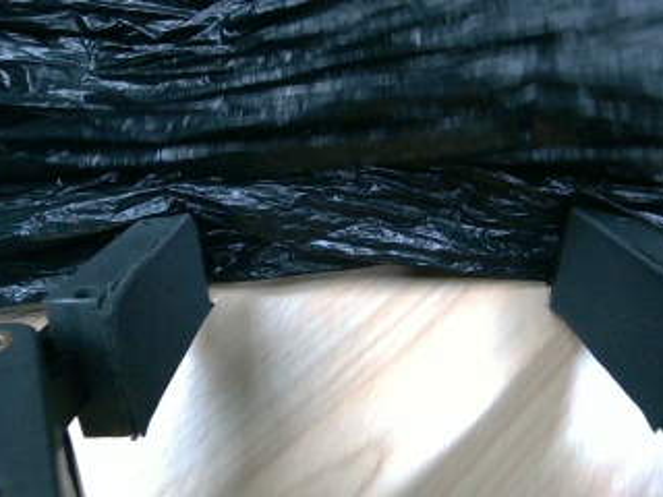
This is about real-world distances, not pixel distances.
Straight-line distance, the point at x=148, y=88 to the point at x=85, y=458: 7.9 cm.
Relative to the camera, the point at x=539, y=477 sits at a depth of 8.6 cm.
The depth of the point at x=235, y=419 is 9.5 cm.
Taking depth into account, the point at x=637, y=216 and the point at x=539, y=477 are 5.5 cm apart.
